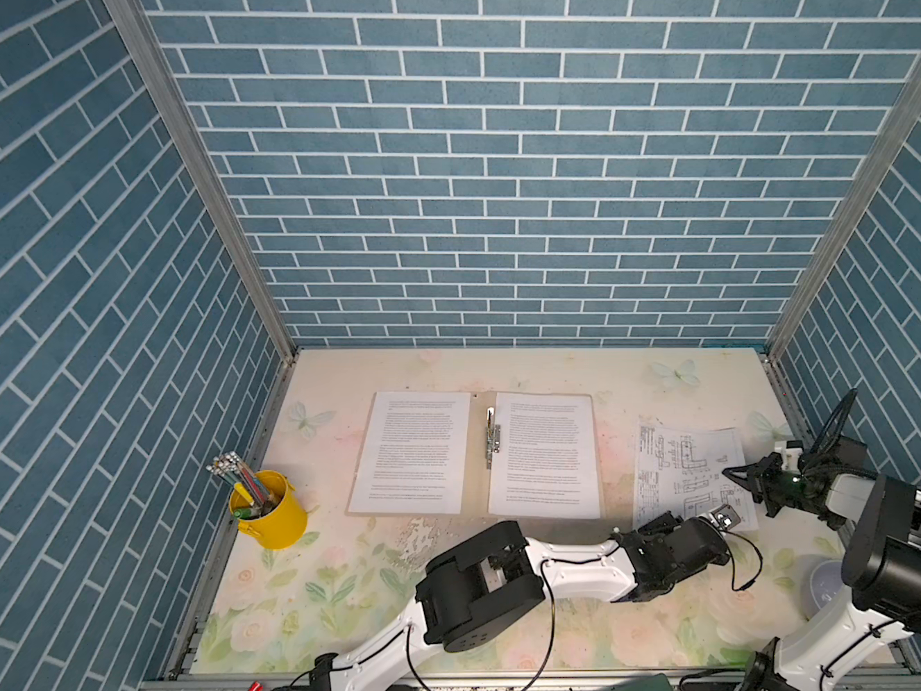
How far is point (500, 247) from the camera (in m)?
1.064
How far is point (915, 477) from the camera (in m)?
0.845
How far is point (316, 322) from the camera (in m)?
1.223
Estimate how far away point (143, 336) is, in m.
0.785
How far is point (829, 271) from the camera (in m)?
1.081
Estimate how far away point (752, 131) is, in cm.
88.9
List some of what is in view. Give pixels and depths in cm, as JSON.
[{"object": "yellow pen cup", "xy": [266, 507], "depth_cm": 82.8}, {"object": "coloured pens bundle", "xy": [251, 497], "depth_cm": 85.7}]
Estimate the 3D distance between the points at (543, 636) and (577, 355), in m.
0.651
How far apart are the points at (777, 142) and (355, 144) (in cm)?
74.7
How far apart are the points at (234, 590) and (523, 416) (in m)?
0.622
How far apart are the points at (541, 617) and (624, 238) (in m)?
0.742
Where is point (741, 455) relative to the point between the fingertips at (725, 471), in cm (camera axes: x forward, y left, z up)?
2.3, -4.1, 2.6
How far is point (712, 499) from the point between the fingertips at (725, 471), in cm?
7.6
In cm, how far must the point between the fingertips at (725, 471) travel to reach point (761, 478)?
10.6
